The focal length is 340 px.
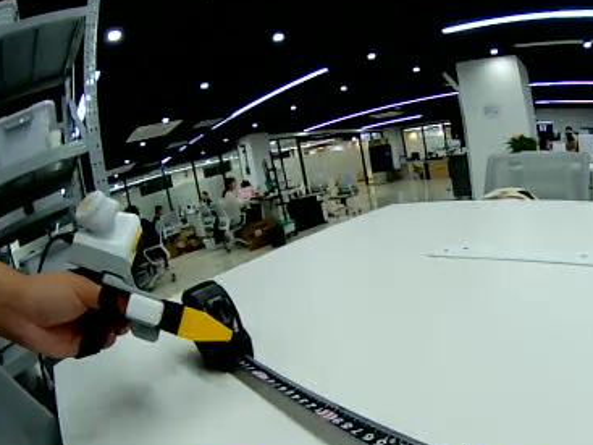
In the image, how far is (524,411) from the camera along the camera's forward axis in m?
0.161

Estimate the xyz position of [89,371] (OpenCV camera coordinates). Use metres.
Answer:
(-0.334, 0.197, 0.425)

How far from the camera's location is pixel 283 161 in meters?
6.048

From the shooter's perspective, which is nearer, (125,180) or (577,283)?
(577,283)

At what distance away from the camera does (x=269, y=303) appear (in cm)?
50.7

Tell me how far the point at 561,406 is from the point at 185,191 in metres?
6.377

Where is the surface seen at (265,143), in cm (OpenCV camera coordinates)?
(-59.5, -145.3, 617.3)

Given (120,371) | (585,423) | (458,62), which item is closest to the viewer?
(585,423)

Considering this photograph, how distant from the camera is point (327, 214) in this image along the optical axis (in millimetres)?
5480

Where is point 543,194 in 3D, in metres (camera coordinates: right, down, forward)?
(0.848, -0.143, 0.983)

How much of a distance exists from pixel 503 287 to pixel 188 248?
5858mm

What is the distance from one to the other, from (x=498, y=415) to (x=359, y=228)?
749 mm

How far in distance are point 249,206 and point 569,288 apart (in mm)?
5396

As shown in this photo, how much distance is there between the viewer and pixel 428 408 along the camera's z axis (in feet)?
0.648

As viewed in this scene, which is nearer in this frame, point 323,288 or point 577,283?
point 577,283

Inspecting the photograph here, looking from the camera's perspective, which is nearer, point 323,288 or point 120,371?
point 120,371

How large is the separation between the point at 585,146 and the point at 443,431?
5432mm

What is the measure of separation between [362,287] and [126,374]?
0.352m

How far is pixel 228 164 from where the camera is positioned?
633.8 centimetres

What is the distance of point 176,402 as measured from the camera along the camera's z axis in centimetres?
29.2

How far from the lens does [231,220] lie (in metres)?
5.572

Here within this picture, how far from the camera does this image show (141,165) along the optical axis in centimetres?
602.4

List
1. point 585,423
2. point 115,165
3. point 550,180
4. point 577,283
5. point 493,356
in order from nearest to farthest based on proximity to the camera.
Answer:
1. point 585,423
2. point 493,356
3. point 577,283
4. point 550,180
5. point 115,165
